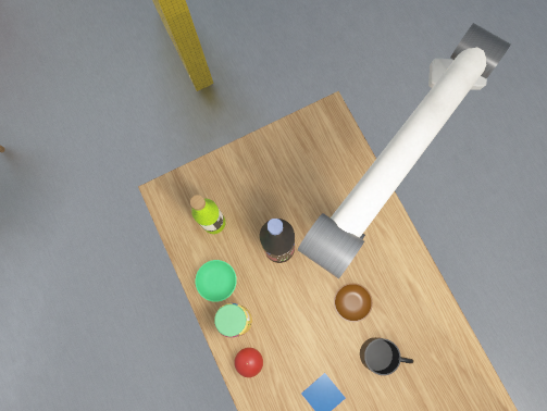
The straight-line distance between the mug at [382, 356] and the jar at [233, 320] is 37.2 cm.
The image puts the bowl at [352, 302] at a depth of 125.4 cm.
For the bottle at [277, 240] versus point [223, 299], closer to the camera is the bottle at [277, 240].
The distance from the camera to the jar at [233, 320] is 112.9 cm.
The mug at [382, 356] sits 122.4 cm from the camera.
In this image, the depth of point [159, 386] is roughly 208.3 cm.
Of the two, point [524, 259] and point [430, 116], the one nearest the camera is point [430, 116].
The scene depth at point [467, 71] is 94.6 cm.
